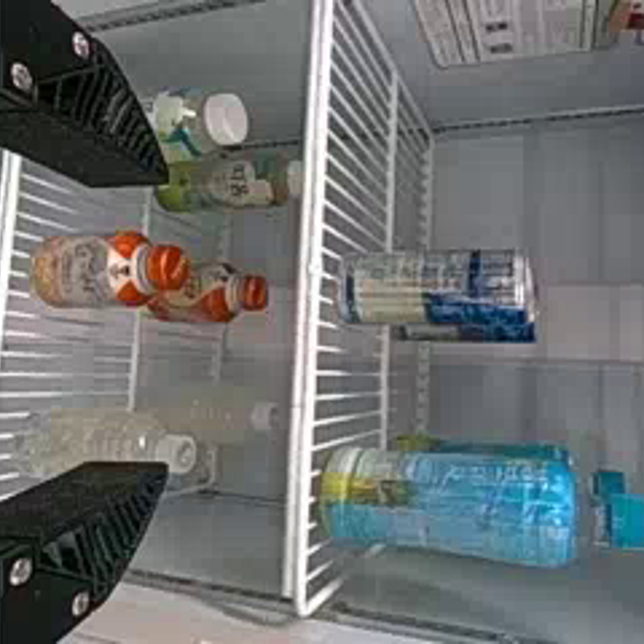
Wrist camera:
the red-capped bottle at (100,272) vs the red cap at (253,288) farther	the red cap
the red-capped bottle at (100,272) - width	5 centimeters
measured distance the red cap at (253,288) to the red-capped bottle at (100,272)	17 centimeters
